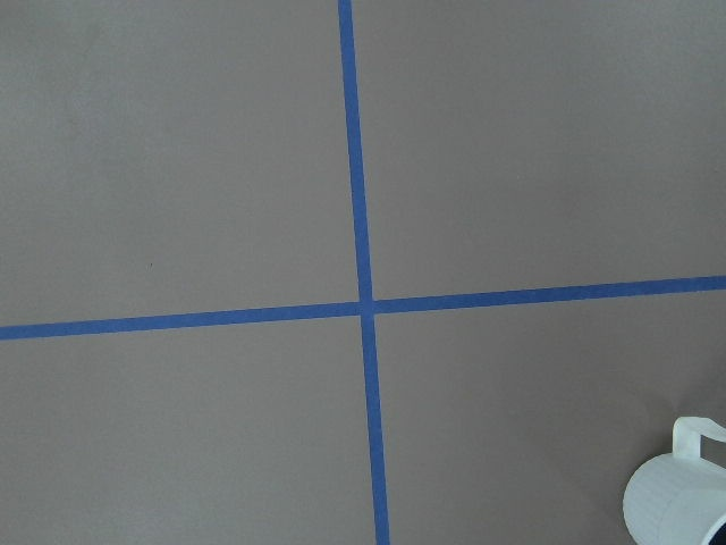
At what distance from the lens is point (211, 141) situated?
39.3cm

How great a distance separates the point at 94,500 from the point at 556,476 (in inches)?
13.30

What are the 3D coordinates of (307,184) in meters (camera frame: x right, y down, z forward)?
(-0.041, -0.067, 0.389)

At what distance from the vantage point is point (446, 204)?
15.12 inches

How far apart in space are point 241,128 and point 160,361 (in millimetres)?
182

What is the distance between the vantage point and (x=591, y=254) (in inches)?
14.90

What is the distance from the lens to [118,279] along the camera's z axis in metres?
0.393

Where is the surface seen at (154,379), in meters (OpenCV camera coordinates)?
(-0.154, 0.077, 0.390)

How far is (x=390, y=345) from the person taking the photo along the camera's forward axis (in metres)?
0.383

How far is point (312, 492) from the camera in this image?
383 millimetres

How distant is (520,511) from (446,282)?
171 millimetres

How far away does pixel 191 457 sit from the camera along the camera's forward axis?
1.272 ft

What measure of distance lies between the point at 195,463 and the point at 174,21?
1.086 ft

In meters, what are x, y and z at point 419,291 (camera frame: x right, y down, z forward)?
(0.040, 0.011, 0.383)

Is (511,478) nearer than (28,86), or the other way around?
(511,478)

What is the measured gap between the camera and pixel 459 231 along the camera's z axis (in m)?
0.383

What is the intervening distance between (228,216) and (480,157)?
0.623ft

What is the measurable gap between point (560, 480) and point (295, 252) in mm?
251

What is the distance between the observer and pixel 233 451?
38.6 centimetres
